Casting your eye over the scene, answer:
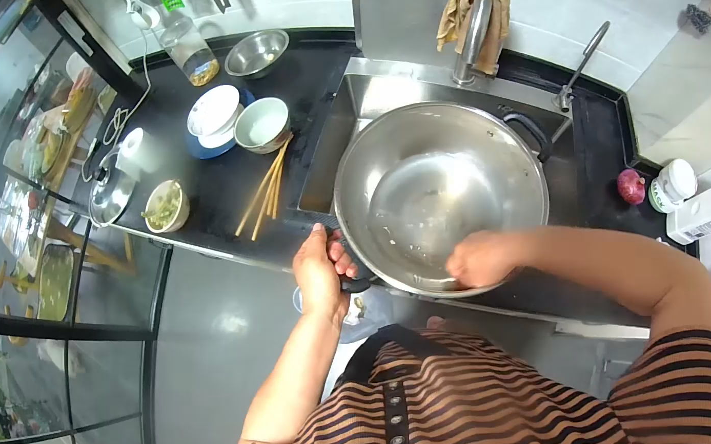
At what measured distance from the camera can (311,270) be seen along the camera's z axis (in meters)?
0.327

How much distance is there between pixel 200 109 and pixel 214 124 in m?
0.071

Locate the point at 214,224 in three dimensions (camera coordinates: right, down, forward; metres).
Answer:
(-0.301, 0.000, 0.628)

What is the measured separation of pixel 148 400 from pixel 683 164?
7.357 feet

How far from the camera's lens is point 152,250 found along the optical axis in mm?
1382

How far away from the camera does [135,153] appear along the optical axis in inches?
25.28

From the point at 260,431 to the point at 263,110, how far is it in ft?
1.903

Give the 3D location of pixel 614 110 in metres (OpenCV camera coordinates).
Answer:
(0.647, -0.318, 0.578)

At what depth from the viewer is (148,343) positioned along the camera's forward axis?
128.6 centimetres

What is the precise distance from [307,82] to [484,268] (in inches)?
23.83

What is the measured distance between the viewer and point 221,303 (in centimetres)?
130.4

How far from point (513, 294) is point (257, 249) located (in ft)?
1.605

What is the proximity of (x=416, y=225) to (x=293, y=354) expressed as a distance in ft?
0.875

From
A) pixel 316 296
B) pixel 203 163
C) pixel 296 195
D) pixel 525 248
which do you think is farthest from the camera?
pixel 203 163

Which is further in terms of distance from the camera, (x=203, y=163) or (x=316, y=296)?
(x=203, y=163)

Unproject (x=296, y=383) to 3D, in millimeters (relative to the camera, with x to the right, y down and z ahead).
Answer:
(-70, 172, 308)

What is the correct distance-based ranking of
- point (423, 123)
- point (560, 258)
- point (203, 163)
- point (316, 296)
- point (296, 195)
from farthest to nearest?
point (203, 163) → point (296, 195) → point (423, 123) → point (316, 296) → point (560, 258)

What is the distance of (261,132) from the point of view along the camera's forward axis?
2.046 ft

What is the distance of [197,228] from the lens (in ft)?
2.113

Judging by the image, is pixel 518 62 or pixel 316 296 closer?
pixel 316 296

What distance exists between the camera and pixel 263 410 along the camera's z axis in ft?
0.981

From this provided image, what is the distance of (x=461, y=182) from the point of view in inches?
18.95

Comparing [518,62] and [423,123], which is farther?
[518,62]
